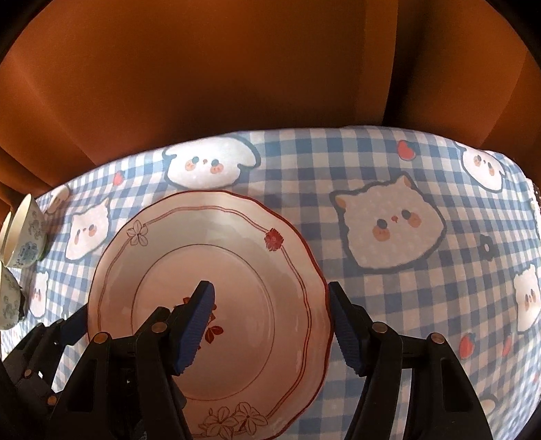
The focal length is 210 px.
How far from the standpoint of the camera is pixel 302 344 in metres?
0.091

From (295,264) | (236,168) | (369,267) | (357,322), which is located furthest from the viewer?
(236,168)

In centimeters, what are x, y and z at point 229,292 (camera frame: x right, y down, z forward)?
(-2.6, 4.5, 12.6)

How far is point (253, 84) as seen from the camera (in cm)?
16.6

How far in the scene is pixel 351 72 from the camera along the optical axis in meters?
0.141

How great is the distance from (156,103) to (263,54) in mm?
123

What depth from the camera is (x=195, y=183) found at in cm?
19.6

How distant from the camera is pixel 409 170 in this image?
0.173 metres

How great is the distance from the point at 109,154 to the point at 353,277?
0.334 metres

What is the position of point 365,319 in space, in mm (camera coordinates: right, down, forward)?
(40, 41, 75)

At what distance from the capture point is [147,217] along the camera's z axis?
0.134m

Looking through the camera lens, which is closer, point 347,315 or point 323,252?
point 347,315

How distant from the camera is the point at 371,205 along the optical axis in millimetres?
163

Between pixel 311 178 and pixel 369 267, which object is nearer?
pixel 369 267

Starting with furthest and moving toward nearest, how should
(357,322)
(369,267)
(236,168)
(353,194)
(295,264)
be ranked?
1. (236,168)
2. (353,194)
3. (369,267)
4. (295,264)
5. (357,322)

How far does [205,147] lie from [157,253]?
0.126 metres

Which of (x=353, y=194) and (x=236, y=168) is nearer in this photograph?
(x=353, y=194)

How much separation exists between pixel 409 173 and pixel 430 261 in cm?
8.9

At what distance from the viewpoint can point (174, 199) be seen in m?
0.133

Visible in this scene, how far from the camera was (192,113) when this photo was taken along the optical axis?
19.6 centimetres

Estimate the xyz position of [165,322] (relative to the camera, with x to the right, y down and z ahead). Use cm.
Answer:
(-4.4, 4.2, 7.3)

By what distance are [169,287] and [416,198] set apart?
8.55 inches

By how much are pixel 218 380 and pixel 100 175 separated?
30.1cm
